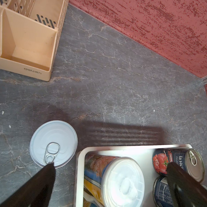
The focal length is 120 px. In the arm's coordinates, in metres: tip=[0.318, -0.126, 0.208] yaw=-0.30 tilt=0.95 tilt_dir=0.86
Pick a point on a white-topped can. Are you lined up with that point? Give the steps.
White-topped can: at (53, 144)
Where the gripper would land if lowered straight down: (76, 159)
Error right in the picture ≈ -0.037 m
Error up in the picture ≈ 0.023 m
Picture right, in the arm's axes = (cos(yaw), sin(yaw)) = (cos(-0.30), sin(-0.30)) = (0.955, -0.296)
Picture up, in the arm's axes = (-sin(yaw), cos(yaw)) = (0.296, 0.955)
Move = error right × picture right + error up × picture up = -0.037 × (0.955, -0.296) + 0.023 × (0.296, 0.955) = (-0.029, 0.033) m
New position = tip + move = (0.318, -0.126) + (-0.029, 0.033) = (0.289, -0.093) m
Length of the move = √((-0.029)² + 0.033²) = 0.044 m
Lined up (within 0.02 m)? 0.044 ≥ 0.02, so no
